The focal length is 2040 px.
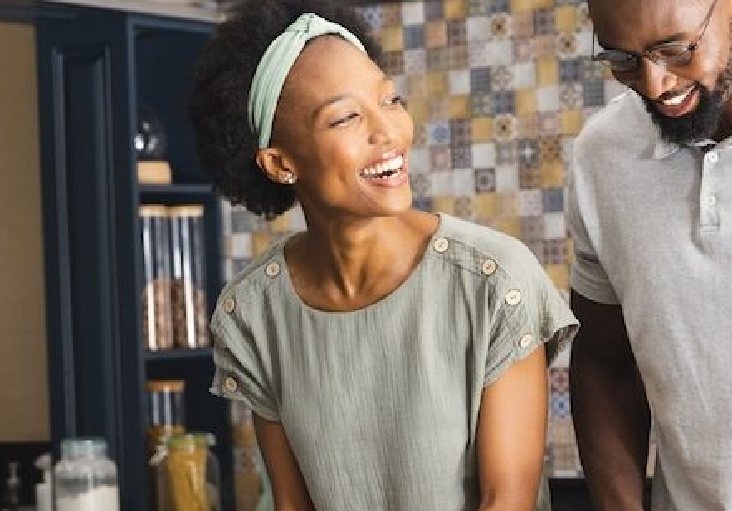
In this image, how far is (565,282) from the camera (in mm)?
3909

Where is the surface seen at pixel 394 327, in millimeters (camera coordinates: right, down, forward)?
(31, 80, 2247)

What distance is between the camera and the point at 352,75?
2.25 meters

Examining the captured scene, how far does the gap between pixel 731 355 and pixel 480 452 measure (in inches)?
11.5

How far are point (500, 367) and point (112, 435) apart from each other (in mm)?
2138

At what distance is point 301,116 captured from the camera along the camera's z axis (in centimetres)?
226

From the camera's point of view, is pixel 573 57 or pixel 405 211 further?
pixel 573 57

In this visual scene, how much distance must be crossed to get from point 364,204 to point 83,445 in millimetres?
2029

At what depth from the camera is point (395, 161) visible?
222 cm

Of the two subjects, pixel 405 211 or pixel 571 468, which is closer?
pixel 405 211

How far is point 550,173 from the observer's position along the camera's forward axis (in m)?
3.97

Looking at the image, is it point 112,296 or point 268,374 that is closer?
point 268,374

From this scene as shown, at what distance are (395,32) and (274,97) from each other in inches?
75.4

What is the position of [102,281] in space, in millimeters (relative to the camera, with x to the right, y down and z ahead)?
(-544, 53, 4226)

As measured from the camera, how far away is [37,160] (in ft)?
15.6

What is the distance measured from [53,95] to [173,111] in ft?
0.91

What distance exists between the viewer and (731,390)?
2.20 meters

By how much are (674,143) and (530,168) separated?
69.3 inches

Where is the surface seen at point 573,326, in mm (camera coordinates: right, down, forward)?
(231, 78, 2261)

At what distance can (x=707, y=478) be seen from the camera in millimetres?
2234

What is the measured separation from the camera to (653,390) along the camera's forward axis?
2290 millimetres
